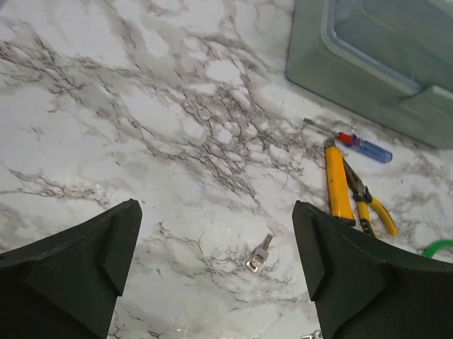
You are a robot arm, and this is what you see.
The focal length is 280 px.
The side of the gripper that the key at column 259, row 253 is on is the right.
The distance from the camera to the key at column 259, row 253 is 37.5 centimetres.
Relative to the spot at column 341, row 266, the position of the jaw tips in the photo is higher.
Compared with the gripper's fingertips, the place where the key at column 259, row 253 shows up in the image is lower.
